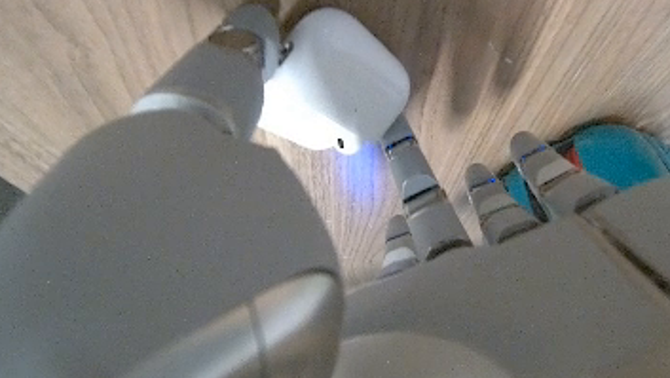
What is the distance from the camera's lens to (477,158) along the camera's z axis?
27.9 centimetres

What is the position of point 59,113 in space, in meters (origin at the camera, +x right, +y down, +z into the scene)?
(-0.097, -0.026, 0.165)

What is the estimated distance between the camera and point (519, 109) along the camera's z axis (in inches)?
8.99

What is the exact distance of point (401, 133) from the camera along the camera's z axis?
15.4 cm

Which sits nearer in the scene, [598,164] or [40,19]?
[40,19]

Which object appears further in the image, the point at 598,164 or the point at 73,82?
the point at 598,164

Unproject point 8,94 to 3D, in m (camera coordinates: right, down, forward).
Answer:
(-0.105, -0.030, 0.153)

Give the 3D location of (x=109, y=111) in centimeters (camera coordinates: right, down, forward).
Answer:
(-8.2, -2.8, 16.9)

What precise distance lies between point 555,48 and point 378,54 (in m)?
0.10

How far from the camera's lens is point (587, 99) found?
234 millimetres

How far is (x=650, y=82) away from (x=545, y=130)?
6.6cm

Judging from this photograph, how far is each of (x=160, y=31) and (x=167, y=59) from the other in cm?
1.2

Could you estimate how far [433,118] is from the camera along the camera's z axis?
0.22 metres

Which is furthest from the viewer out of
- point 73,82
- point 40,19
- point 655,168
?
point 655,168

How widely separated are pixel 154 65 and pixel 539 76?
0.17 meters

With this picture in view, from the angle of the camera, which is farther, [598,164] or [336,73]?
[598,164]

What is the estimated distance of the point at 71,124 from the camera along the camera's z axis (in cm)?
17.1

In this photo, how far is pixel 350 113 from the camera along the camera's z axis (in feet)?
0.46

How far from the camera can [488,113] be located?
22.6cm

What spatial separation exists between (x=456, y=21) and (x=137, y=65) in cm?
11.5

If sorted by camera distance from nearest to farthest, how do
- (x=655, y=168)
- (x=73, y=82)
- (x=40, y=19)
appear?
1. (x=40, y=19)
2. (x=73, y=82)
3. (x=655, y=168)

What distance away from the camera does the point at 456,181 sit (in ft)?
1.01

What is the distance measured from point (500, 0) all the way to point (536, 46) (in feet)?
0.14
